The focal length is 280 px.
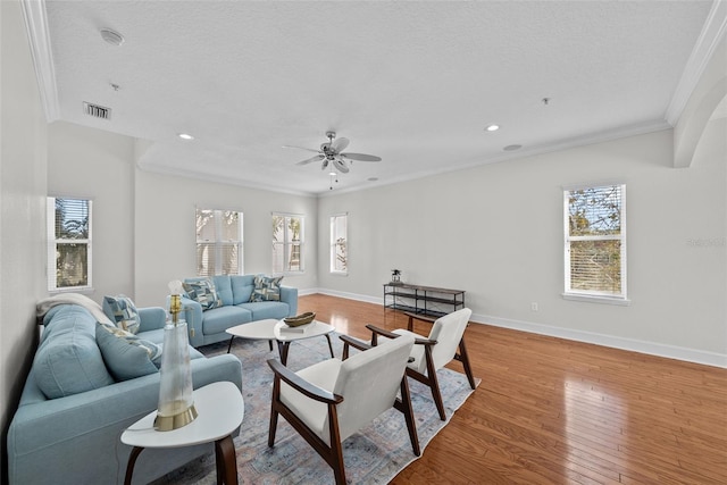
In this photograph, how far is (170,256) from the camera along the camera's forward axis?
5.27m

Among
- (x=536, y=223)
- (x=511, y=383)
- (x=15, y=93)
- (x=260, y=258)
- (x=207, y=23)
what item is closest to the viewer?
(x=15, y=93)

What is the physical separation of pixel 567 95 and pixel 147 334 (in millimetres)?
4843

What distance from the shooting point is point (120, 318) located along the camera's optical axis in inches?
109

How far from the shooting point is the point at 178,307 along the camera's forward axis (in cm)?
134

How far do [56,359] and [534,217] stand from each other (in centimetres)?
509

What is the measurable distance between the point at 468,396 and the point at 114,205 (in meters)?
5.90

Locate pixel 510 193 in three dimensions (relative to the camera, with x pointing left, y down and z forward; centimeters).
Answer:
(-234, -78, 452)

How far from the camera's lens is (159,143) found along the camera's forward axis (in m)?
3.96

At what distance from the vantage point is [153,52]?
6.89 feet

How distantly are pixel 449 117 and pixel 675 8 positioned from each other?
5.71 ft

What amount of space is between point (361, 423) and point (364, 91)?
2.66 m

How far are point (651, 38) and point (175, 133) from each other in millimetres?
4698

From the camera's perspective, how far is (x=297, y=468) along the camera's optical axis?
175 centimetres

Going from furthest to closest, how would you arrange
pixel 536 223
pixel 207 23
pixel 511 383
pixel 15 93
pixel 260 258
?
1. pixel 260 258
2. pixel 536 223
3. pixel 511 383
4. pixel 207 23
5. pixel 15 93

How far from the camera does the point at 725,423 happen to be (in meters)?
2.19

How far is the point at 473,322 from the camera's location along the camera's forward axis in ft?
16.1

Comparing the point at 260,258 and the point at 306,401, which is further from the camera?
the point at 260,258

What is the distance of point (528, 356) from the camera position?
3445mm

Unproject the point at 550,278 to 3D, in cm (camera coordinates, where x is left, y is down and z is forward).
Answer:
(-273, 53, 415)

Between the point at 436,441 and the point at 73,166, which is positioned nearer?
the point at 436,441

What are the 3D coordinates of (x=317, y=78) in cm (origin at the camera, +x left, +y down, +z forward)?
(40, -141, 245)

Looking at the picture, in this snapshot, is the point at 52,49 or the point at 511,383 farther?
the point at 511,383
